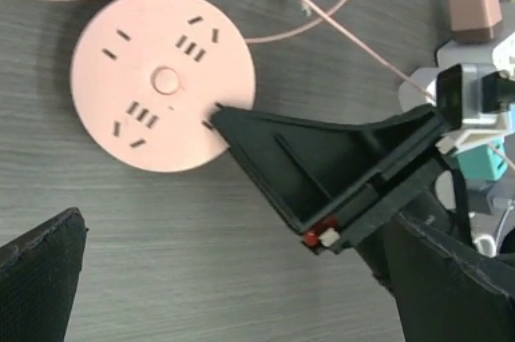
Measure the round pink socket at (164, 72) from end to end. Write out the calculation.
Physical size ≈ 9.6 cm
Edges: (114, 155), (207, 3)
Apparent size = √((207 − 114)² + (155 − 3)²) = 178 px
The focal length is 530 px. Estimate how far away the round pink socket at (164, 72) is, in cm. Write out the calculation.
Distance = focal length × physical size ÷ apparent size = 530 × 9.6 ÷ 178 = 28.6 cm
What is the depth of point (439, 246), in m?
0.114
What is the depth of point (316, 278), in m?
0.439
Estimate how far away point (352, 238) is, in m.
0.276
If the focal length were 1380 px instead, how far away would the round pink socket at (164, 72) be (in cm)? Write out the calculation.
Distance = focal length × physical size ÷ apparent size = 1380 × 9.6 ÷ 178 = 74.4 cm
